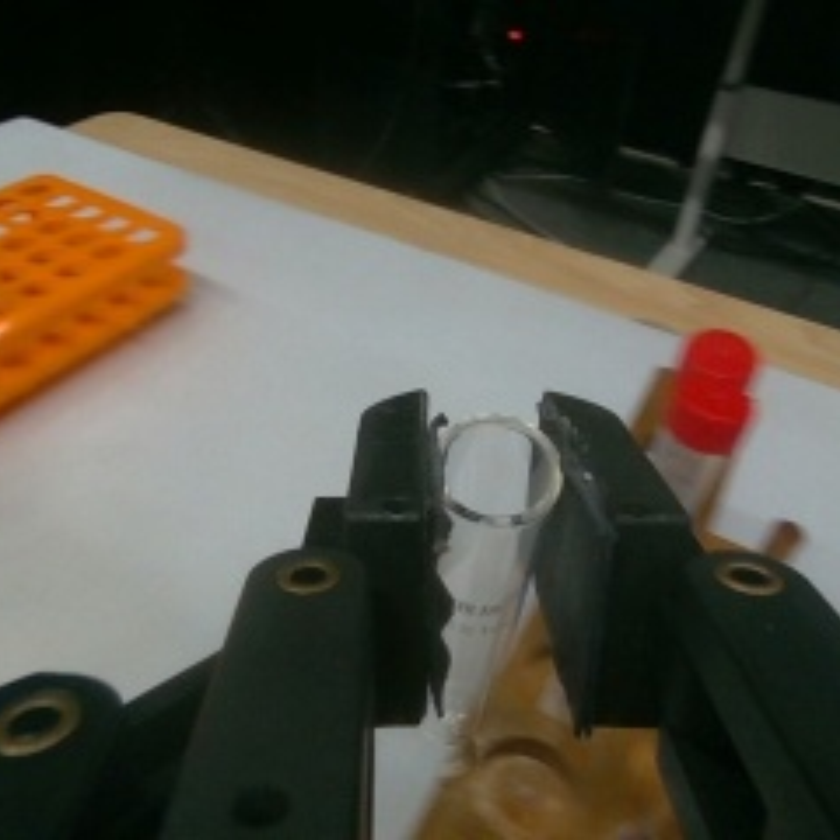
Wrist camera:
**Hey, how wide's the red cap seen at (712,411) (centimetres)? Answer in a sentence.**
A grasp on the red cap seen at (712,411) requires a jaw opening of about 1.7 centimetres.

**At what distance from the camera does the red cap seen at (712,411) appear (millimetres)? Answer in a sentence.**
The depth of the red cap seen at (712,411) is 184 millimetres.

